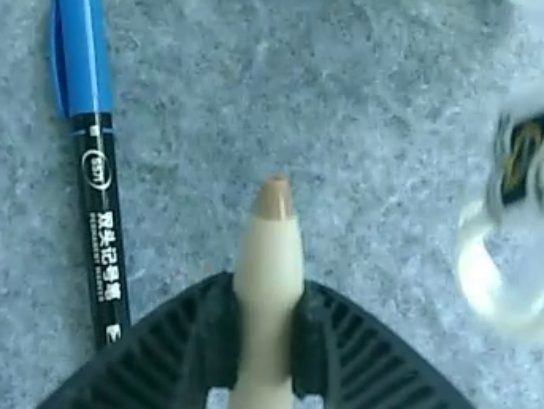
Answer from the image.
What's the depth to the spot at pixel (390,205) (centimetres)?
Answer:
22.3 cm
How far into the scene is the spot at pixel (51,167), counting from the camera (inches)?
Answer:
8.2 in
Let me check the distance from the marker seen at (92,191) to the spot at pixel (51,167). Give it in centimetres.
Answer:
1.8 cm
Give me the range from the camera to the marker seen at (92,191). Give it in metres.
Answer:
0.201 m
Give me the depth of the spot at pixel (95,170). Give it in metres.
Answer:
0.201 m
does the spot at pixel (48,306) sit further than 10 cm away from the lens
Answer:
Yes
